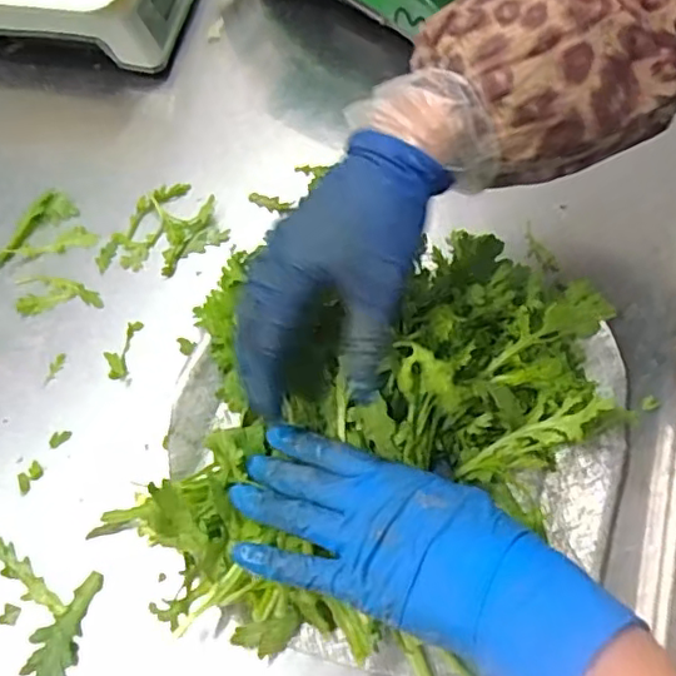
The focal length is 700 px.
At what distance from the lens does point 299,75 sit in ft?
1.94

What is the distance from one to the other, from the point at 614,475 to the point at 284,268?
234mm

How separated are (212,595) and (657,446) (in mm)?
279

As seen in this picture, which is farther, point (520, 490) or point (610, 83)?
point (520, 490)

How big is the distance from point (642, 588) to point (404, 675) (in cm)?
14.1

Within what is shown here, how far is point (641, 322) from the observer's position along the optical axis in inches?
18.98

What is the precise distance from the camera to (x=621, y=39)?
323mm

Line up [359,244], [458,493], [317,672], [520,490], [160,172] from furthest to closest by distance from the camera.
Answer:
[160,172], [520,490], [317,672], [458,493], [359,244]

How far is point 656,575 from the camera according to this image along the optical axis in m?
0.41

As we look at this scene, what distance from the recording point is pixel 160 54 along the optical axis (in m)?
0.56

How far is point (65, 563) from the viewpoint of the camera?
0.42 m

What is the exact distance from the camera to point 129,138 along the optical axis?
21.96 inches

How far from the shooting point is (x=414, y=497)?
349 mm

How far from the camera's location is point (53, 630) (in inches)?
15.94

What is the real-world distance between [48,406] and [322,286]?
0.24 metres

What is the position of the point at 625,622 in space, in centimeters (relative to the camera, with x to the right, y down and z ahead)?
(10.8, 10.6, 28.5)

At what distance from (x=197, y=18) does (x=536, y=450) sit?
0.46m

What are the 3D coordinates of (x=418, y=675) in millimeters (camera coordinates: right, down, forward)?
(41, 174, 391)

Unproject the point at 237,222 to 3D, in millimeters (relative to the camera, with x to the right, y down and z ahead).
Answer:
(-76, -88, 520)

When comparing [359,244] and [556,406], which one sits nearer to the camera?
[359,244]

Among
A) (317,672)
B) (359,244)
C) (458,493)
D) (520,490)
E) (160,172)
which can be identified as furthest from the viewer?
(160,172)

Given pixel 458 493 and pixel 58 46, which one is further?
pixel 58 46

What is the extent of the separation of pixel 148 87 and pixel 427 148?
35.2cm
